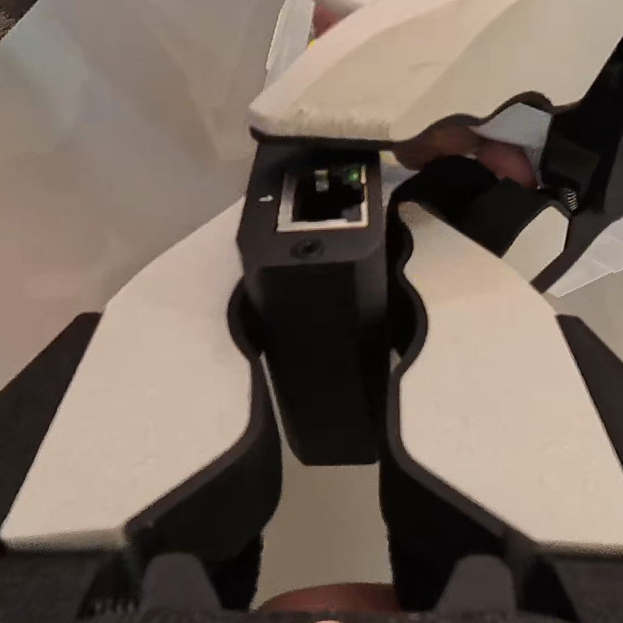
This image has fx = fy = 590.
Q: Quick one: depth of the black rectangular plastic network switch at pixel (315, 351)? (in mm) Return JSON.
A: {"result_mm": 89}
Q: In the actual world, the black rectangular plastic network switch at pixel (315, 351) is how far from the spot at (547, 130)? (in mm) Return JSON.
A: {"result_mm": 109}
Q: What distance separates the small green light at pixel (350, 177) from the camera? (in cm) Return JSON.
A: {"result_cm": 9.1}
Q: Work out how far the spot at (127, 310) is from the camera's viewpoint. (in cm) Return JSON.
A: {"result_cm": 9.4}
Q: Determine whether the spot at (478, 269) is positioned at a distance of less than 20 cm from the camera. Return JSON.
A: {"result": true}
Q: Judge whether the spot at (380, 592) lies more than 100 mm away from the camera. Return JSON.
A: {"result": true}
